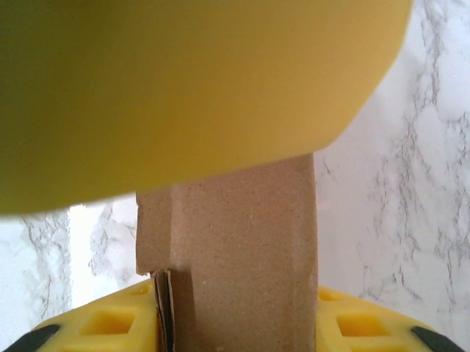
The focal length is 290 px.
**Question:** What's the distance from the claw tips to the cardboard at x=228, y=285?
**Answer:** 0.023 meters

